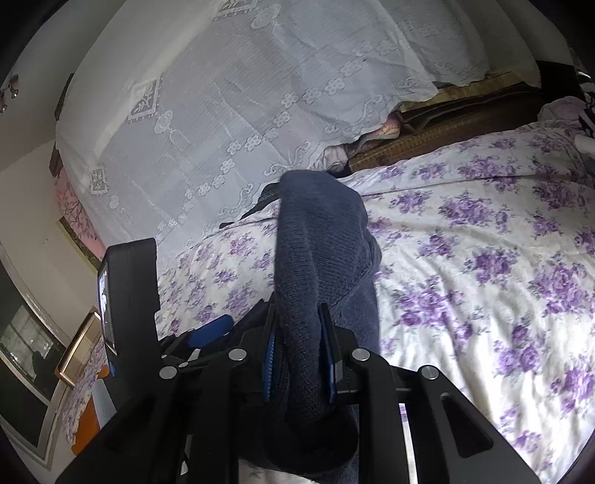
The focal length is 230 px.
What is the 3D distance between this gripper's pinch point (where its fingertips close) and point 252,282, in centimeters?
30.1

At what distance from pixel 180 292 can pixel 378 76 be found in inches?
29.15

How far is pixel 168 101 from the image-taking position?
1.662ft

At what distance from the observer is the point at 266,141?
22.86 inches

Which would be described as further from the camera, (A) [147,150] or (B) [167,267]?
(B) [167,267]

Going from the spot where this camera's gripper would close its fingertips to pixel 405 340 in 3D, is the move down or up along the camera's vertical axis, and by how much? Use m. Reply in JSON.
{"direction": "down", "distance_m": 0.046}

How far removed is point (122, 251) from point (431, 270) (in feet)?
0.905

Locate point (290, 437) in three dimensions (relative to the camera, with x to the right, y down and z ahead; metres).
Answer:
(-0.003, 0.080, 0.077)

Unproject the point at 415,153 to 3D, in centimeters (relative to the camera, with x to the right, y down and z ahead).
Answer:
(28.7, -24.7, 46.7)

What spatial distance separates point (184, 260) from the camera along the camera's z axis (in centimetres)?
72.0

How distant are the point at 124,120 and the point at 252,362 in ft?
2.982

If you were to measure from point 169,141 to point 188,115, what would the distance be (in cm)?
11.0

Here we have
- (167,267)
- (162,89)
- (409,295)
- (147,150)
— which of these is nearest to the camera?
(409,295)

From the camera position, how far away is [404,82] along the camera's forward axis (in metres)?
0.363

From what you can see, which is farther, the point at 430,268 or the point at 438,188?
the point at 438,188

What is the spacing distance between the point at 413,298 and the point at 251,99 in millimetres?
595

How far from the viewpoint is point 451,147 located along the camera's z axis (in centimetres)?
31.0

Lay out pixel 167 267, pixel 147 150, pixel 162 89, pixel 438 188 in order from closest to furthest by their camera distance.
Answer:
pixel 438 188
pixel 162 89
pixel 147 150
pixel 167 267

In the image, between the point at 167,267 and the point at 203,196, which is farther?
the point at 167,267

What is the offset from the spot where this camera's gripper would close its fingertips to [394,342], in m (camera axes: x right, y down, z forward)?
(0.092, 0.048, 0.065)

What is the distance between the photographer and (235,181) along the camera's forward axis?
2.184 ft

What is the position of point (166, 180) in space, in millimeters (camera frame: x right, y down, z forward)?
(-452, -257, 669)

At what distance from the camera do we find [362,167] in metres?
0.529

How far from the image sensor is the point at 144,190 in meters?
0.693

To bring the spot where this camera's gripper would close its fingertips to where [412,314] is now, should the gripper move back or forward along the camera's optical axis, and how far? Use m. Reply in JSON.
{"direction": "forward", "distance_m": 0.076}

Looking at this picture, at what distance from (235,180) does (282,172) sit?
0.150 metres

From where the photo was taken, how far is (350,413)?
0.247 feet
